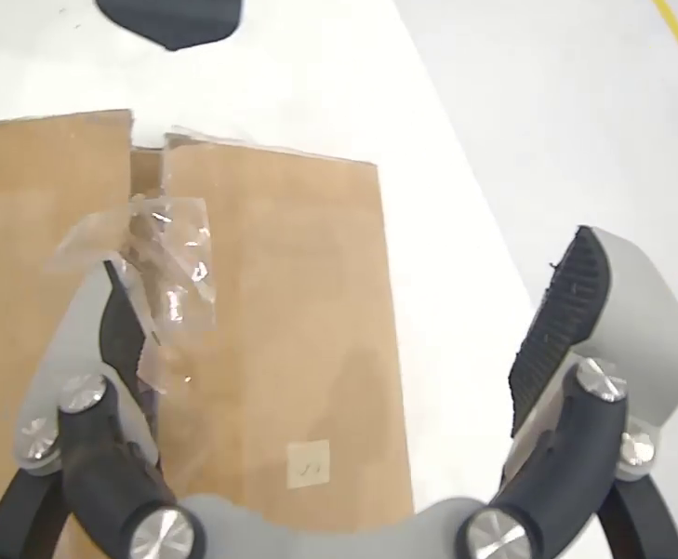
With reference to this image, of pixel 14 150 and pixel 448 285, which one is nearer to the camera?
pixel 14 150

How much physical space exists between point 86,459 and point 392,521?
18.4 centimetres

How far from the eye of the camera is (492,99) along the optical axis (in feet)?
4.281

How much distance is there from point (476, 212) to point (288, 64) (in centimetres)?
24.6

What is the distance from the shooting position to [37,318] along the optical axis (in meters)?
0.186

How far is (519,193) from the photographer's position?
49.35 inches

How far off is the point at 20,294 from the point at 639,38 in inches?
83.35

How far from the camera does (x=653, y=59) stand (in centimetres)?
157.7

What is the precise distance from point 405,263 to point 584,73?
1.454 meters

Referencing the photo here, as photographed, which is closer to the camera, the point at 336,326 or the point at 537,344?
the point at 537,344

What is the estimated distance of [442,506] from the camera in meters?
0.064

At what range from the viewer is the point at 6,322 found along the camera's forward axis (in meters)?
0.185

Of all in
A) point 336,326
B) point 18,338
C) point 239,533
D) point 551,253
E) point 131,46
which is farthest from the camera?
point 551,253

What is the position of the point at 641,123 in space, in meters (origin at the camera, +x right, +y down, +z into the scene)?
(1.053, -0.539, 1.471)

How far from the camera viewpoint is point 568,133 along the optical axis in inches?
53.59

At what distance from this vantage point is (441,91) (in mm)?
1260

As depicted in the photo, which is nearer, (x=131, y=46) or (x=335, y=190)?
(x=335, y=190)

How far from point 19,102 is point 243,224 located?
303 millimetres

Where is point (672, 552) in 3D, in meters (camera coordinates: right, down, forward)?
(0.054, 0.045, 0.071)

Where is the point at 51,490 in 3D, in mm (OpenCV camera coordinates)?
(-51, 37, 80)

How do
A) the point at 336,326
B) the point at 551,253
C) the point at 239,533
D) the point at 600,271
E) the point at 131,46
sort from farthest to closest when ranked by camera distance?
the point at 551,253
the point at 131,46
the point at 336,326
the point at 600,271
the point at 239,533

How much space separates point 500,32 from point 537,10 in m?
0.220

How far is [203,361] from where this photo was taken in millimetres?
204
